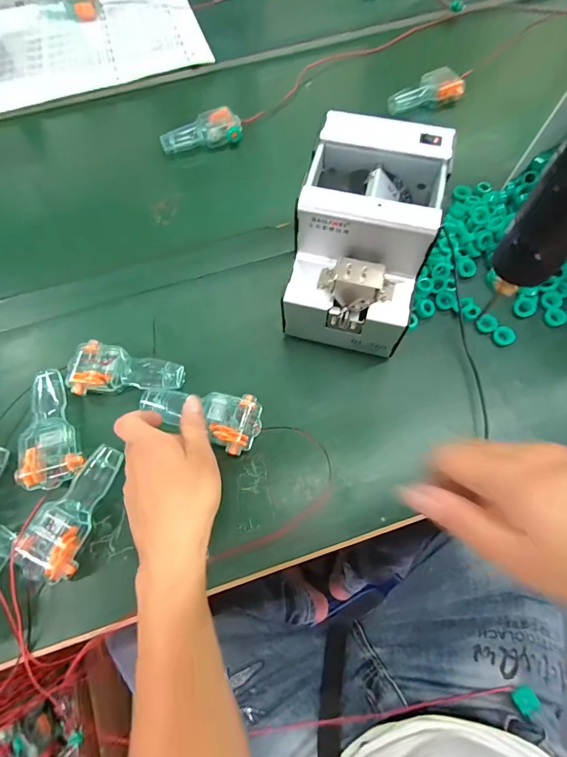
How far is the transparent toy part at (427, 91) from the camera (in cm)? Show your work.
Opposite edges: (387, 105), (464, 79)
True size ≈ 13.3 cm
Size in pixels = √((464 - 387)² + (105 - 79)²) = 81 px
Focal length ≈ 380 px
Depth = focal length · true size / size in pixels = 380 · 13.3 / 81 = 62.4 cm
